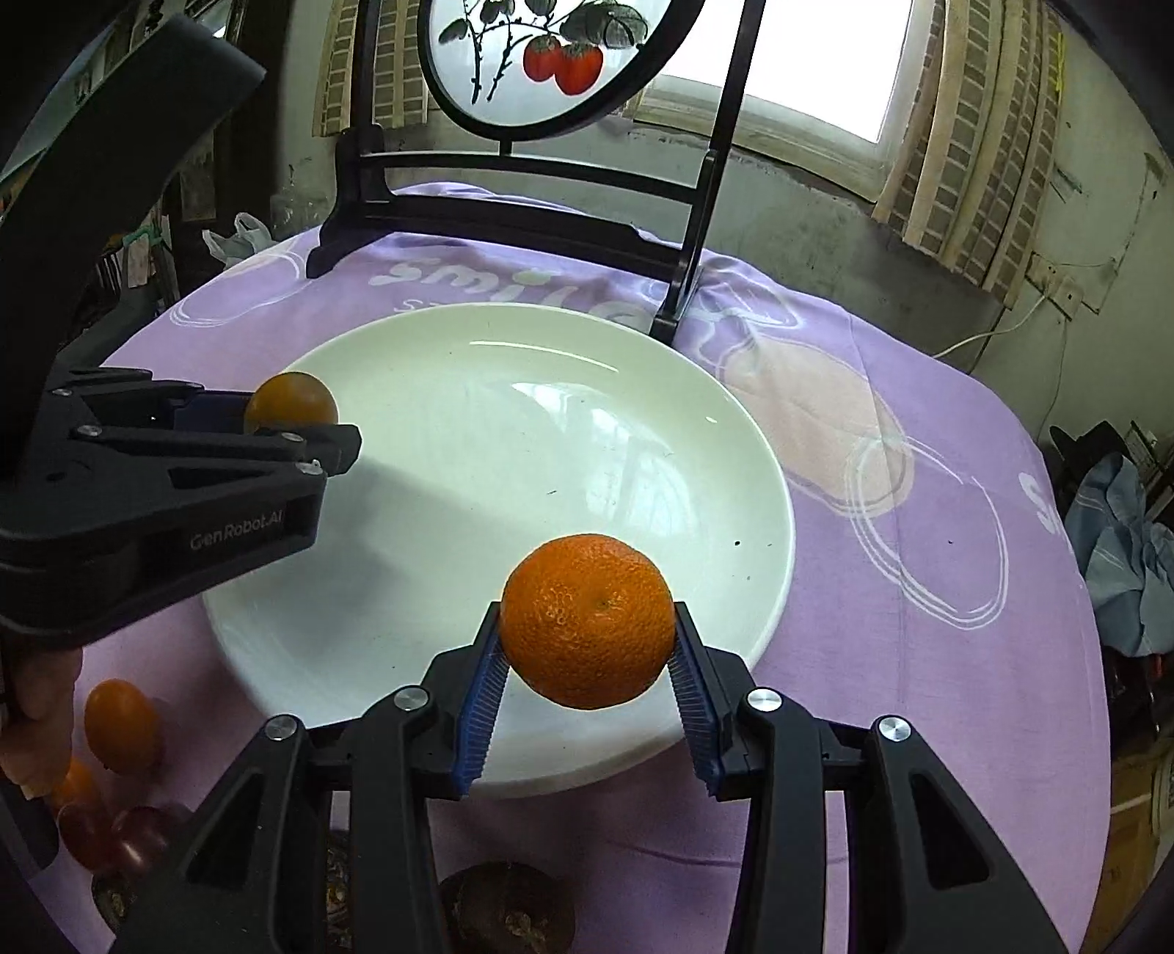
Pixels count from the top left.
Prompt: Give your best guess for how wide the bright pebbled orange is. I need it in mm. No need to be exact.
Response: 43

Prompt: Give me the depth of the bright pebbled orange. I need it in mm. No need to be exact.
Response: 100

